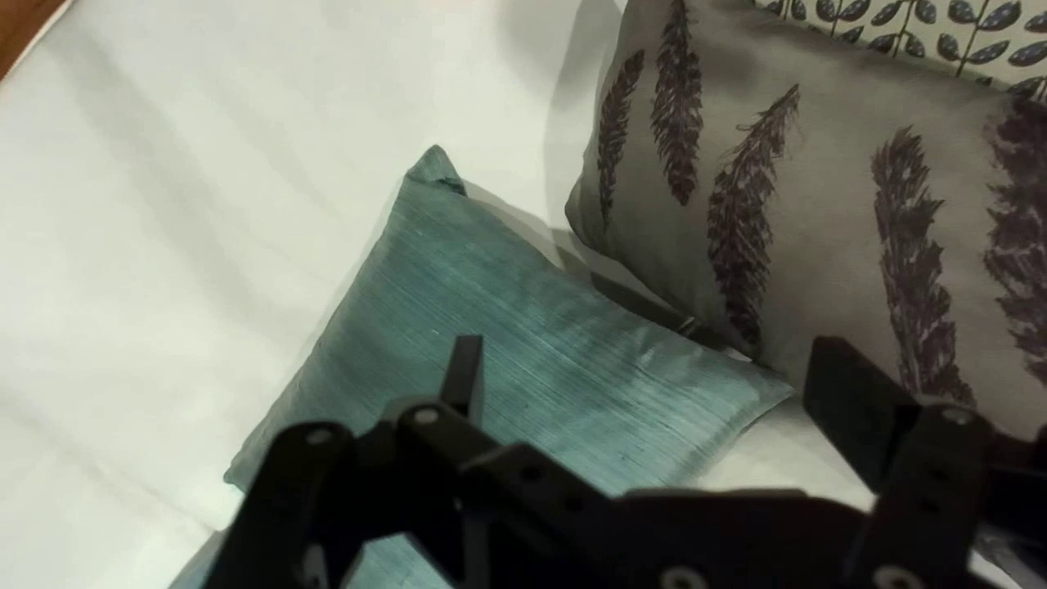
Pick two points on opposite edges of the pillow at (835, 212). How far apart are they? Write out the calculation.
Physical size ≈ 22.0 cm
Endpoints: (787, 376), (883, 55)
Size in the image = √((883 - 787)² + (376 - 55)²) = 335 px
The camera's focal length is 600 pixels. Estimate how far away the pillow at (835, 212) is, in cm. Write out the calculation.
Distance from the camera = focal length × physical size / size in the image = 600 × 22.0 / 335 = 39.4 cm
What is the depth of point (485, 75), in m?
0.550
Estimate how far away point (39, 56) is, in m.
0.505
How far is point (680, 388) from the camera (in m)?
0.442
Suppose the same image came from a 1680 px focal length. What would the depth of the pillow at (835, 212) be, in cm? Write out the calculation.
Distance from the camera = focal length × physical size / size in the image = 1680 × 22.0 / 335 = 110.3 cm
